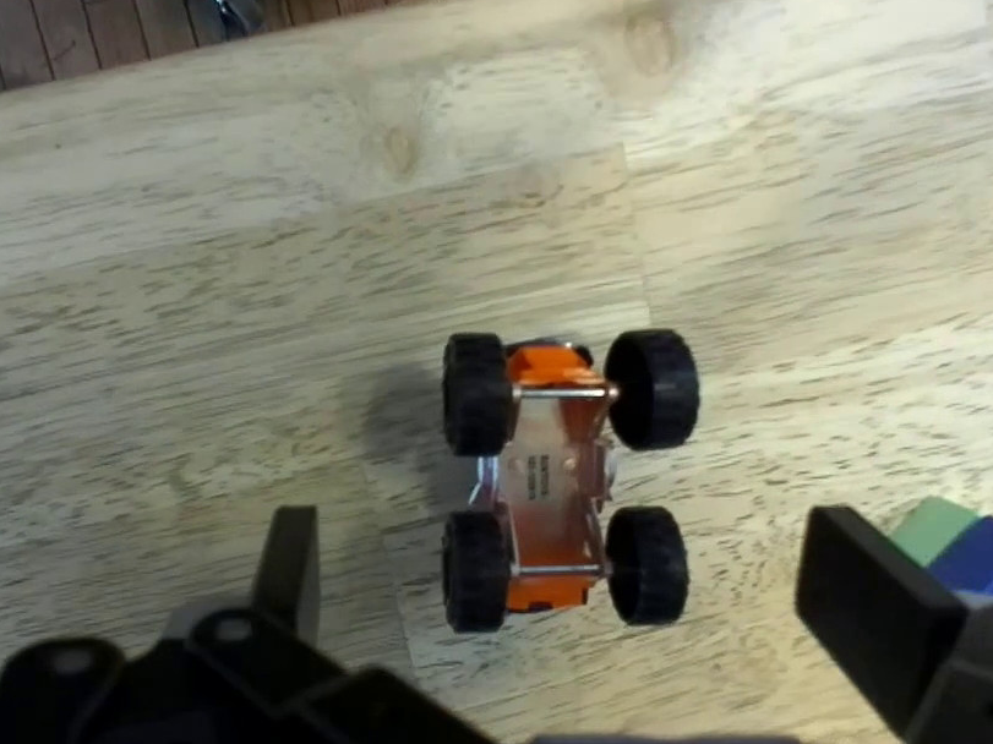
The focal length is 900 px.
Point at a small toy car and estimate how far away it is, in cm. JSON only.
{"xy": [532, 403], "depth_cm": 20.1}
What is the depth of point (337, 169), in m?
0.22
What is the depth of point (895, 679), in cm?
13.1
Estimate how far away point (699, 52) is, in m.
0.22
